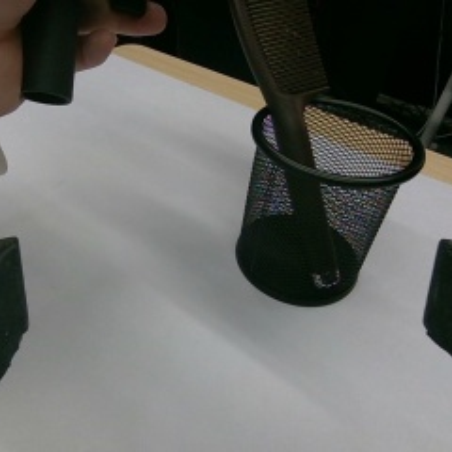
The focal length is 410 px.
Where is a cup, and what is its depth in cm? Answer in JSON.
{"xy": [366, 149], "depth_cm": 24.0}
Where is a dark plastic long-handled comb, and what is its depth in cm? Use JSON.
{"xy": [272, 21], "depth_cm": 21.9}
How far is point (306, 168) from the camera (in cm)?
19.0
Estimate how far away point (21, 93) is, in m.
0.18
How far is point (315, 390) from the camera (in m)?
0.21
